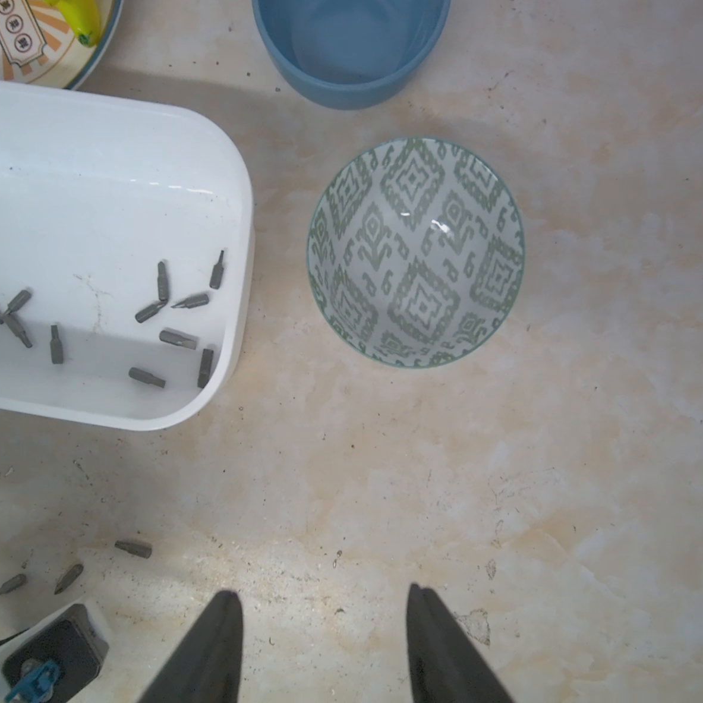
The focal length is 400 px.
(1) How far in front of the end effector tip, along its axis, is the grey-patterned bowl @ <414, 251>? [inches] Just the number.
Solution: 8.1
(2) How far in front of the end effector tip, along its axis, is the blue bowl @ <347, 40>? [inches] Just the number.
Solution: 10.8
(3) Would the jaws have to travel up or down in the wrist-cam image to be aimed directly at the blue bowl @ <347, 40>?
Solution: up
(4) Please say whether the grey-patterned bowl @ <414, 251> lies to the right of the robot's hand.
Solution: Yes
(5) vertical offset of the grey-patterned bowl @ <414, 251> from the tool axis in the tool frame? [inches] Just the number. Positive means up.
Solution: +1.2
